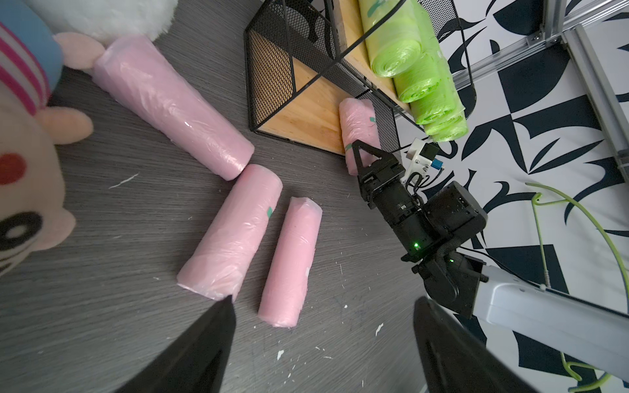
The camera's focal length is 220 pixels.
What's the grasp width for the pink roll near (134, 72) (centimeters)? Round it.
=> I'd say 5 centimeters.
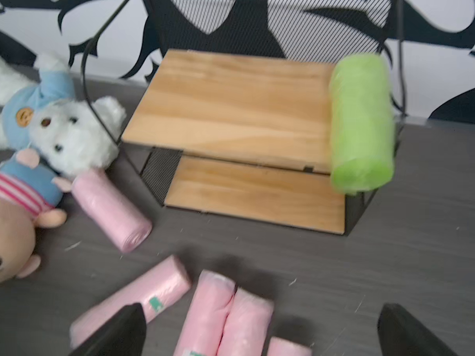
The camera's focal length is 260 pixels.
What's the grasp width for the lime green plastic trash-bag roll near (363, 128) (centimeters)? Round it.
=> I'd say 5 centimeters.
